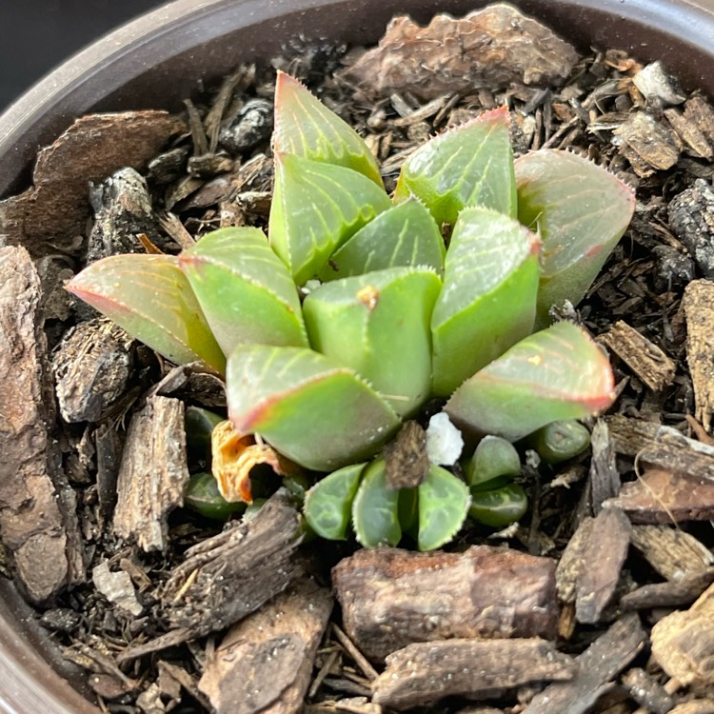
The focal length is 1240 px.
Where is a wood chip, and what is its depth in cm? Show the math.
Location: (464, 54)
Opposite edges: (346, 69), (572, 47)
Apparent span = √((572 − 346)² + (69 − 47)²) = 227 px
Real span ≈ 3.3 cm
Depth = focal length × real span / apparent span = 1240 × 3.3 / 227 = 18.0 cm
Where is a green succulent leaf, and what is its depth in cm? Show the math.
Location: (483, 295)
Opposite edges: (448, 394), (507, 217)
Apparent span = √((507 − 448)² + (394 − 217)²) = 187 px
Real span ≈ 1.9 cm
Depth = focal length × real span / apparent span = 1240 × 1.9 / 187 = 12.6 cm
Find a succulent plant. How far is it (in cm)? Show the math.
Location: (387, 309)
Opposite edges: (75, 294), (593, 279)
Apparent span = √((593 − 75)² + (294 − 279)²) = 518 px
Real span ≈ 5.5 cm
Depth = focal length × real span / apparent span = 1240 × 5.5 / 518 = 13.2 cm
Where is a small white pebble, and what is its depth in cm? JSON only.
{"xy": [443, 441], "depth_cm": 13.5}
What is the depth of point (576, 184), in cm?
14.1
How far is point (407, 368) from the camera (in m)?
0.13
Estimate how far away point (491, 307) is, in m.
0.13
